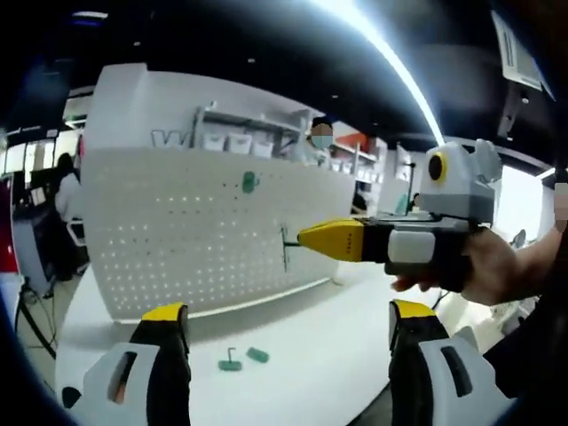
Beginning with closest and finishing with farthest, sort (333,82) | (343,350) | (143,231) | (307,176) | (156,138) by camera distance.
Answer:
1. (143,231)
2. (343,350)
3. (307,176)
4. (156,138)
5. (333,82)

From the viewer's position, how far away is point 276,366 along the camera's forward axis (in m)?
0.278

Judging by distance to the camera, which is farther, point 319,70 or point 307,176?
point 319,70

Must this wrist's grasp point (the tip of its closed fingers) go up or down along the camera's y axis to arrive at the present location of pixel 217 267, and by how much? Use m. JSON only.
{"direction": "down", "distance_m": 0.059}

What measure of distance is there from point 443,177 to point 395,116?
4.240 m

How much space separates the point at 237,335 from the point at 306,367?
165mm

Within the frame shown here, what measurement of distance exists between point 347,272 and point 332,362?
0.441 metres

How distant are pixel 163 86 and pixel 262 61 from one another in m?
1.470

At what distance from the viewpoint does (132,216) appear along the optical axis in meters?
0.252

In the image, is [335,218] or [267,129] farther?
[267,129]

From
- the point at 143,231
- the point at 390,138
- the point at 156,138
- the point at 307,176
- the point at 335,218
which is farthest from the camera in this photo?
the point at 390,138

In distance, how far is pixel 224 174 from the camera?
0.340 metres

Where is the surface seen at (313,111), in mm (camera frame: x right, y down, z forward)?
(496, -1941, 3062)

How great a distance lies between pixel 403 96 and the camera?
2341 mm

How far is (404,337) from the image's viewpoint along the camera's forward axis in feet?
0.206

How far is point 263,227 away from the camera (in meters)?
0.424

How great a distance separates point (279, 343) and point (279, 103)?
3431 millimetres

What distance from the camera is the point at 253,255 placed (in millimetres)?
427

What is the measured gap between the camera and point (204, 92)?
2.185 metres

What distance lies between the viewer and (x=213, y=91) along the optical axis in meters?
2.252

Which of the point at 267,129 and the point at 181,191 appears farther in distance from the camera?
the point at 267,129

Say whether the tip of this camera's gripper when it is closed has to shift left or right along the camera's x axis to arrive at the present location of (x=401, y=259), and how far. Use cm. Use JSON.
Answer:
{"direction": "right", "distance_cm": 7.6}

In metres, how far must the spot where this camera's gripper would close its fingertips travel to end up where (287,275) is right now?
0.402

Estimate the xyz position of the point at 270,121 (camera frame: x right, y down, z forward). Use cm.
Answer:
(-22.8, -133.1, 238.0)

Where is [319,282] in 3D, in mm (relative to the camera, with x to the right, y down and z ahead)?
(111, 224, 614)

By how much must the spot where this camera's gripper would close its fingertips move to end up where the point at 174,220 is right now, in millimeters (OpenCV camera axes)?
(-203, -44, 179)

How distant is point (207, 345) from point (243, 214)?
0.964 feet
